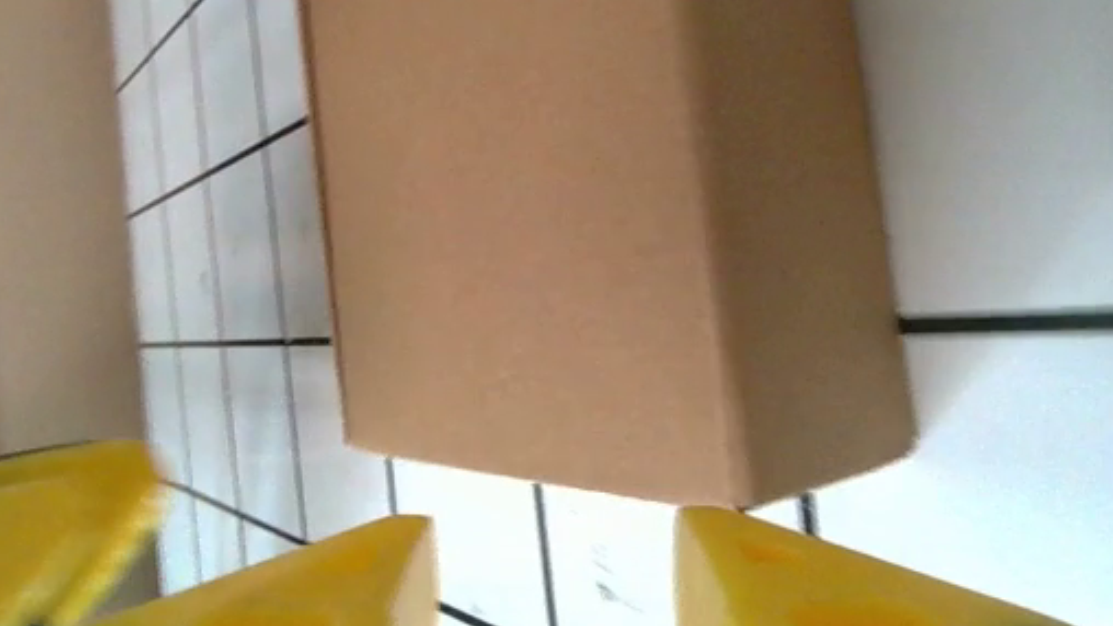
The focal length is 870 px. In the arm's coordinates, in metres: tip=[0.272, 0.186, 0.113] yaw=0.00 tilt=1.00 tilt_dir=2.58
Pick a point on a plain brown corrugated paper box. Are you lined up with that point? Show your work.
Plain brown corrugated paper box: pixel (605, 239)
Where the gripper would land, going straight down: (1004, 420)
Gap right in the picture ≈ -0.047 m
Gap up in the picture ≈ 0.034 m
Picture right, in the arm's axes = (cos(yaw), sin(yaw)) = (cos(0.00), sin(0.00)) = (1.000, 0.000)
Picture up, in the arm's axes = (-sin(yaw), cos(yaw)) = (0.000, 1.000)
Move = gap right * picture right + gap up * picture up = -0.047 * (1.000, 0.000) + 0.034 * (0.000, 1.000) = (-0.047, 0.034) m
Target = tip + move = (0.272, 0.186) + (-0.047, 0.034) = (0.225, 0.220) m
Distance to move = sqrt((-0.047)^2 + 0.034^2) = 0.058 m
Lined up (within 0.02 m)? 0.058 >= 0.02, so no
